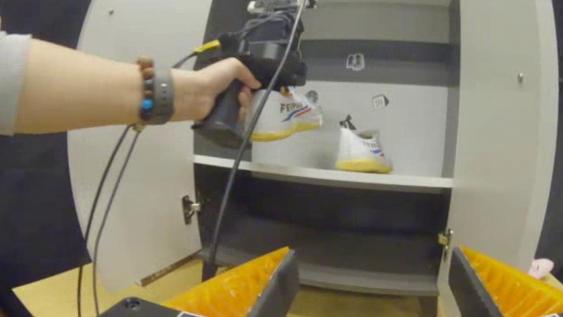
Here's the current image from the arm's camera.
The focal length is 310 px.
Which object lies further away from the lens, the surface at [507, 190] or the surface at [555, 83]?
The surface at [507, 190].
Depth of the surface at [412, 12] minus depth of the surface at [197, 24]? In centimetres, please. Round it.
~11 centimetres.
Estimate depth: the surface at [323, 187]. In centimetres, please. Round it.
~72 centimetres.
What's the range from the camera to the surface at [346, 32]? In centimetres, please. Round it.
~66 centimetres.
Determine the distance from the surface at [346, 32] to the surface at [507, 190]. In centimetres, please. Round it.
~62 centimetres.
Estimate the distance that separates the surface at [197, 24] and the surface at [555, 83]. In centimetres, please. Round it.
~54 centimetres.
